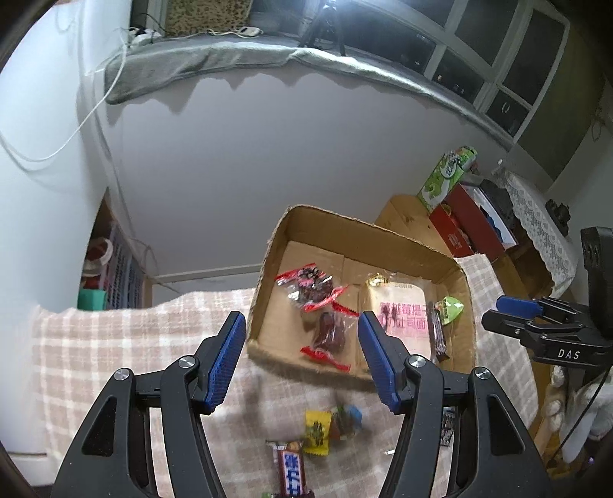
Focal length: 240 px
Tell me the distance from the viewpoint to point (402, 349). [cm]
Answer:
The depth is 8.5 cm.
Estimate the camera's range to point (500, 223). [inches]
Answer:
27.0 in or so.
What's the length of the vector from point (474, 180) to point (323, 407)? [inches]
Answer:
38.4 in
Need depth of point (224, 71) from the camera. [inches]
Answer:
About 14.0 in from the camera.
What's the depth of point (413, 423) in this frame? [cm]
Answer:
Maybe 4.7 cm.
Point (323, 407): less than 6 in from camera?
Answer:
no
